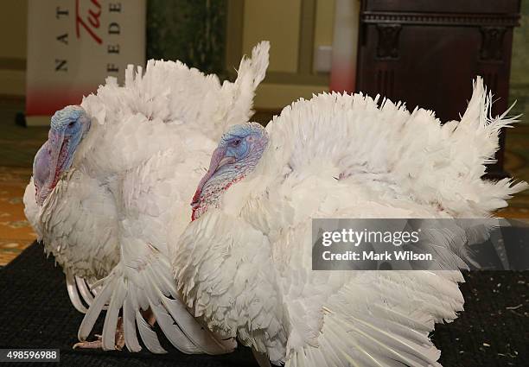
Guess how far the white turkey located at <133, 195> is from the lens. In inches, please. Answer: about 127.1 in
